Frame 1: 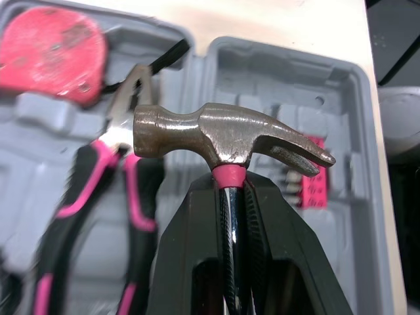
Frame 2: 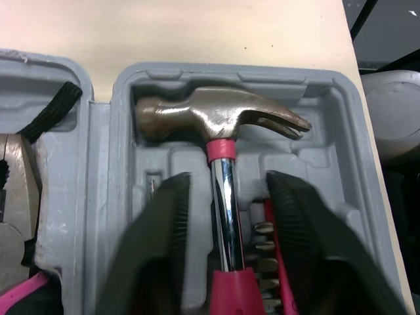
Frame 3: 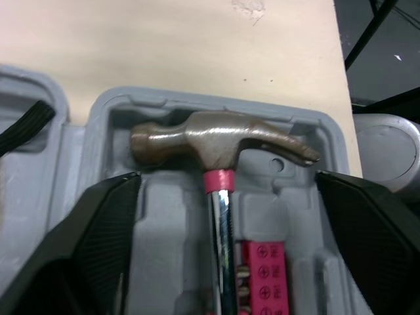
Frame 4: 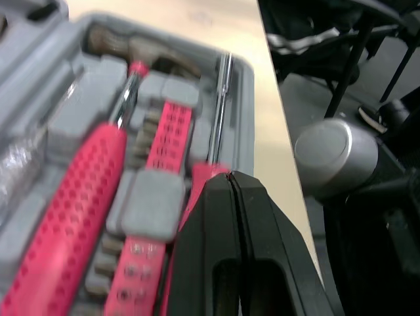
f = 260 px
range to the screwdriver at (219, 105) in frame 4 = 0.157 metres
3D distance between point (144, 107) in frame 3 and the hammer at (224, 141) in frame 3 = 0.038 metres
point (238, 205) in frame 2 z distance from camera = 0.111 metres
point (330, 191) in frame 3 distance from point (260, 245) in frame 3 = 0.036 metres
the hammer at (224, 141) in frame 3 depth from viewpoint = 0.106 metres
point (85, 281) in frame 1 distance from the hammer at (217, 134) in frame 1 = 0.109 metres
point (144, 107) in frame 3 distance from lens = 0.113 metres
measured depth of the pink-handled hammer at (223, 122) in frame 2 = 0.112 metres
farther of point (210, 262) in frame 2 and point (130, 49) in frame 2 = point (130, 49) in frame 2
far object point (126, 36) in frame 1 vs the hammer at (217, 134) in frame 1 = point (126, 36) in frame 1
